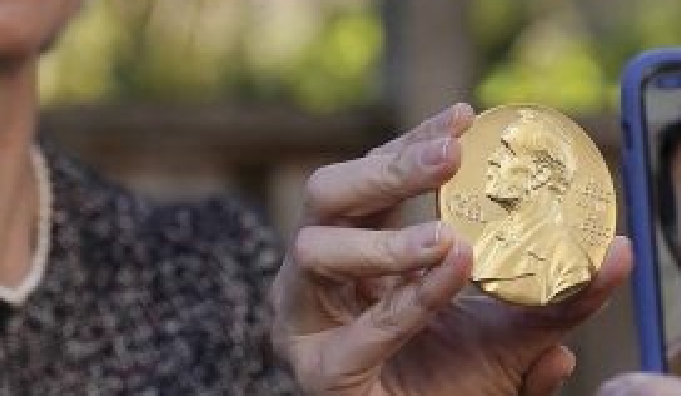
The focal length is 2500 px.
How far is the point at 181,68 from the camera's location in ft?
13.5

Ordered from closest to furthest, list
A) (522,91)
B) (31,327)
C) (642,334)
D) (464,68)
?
(642,334) → (31,327) → (464,68) → (522,91)

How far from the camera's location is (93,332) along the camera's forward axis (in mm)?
2449

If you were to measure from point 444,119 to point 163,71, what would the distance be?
8.21 feet

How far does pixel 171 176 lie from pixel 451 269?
7.05 ft

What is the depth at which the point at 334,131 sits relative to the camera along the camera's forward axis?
379 cm

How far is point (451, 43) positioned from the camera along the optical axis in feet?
12.4

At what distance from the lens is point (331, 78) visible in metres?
4.17

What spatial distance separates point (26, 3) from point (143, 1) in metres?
1.65

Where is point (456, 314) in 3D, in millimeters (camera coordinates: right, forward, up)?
(83, 1781, -83)

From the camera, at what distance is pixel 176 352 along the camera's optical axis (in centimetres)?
245

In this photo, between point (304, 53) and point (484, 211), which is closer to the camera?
point (484, 211)

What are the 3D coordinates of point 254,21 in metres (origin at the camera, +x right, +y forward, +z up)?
(-0.14, 4.20, 0.30)

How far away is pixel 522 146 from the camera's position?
165cm

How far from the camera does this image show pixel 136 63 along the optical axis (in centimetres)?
405

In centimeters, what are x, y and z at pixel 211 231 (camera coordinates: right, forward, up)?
(-13, 259, -3)

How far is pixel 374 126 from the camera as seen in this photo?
382 cm

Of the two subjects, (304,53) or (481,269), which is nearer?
(481,269)

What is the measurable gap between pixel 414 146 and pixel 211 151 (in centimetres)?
212

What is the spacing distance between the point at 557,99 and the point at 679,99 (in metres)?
2.94

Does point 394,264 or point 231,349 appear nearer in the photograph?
point 394,264

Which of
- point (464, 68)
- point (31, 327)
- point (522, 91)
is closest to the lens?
point (31, 327)

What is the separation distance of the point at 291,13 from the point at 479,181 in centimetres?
263
